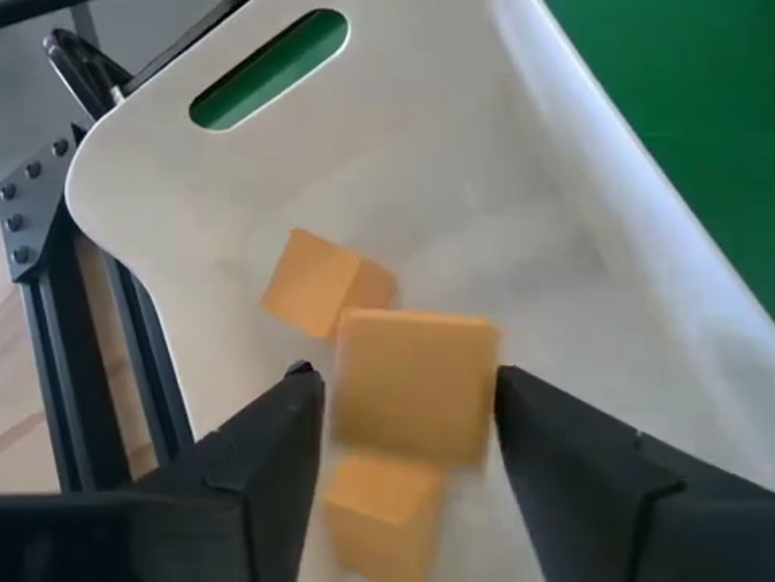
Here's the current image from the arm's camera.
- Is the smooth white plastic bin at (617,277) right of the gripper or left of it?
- That's right.
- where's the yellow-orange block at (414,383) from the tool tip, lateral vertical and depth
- Travel 0.000 m to the right, 0.003 m up and 0.005 m back.
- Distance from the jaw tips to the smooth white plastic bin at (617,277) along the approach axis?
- Around 0.063 m forward.
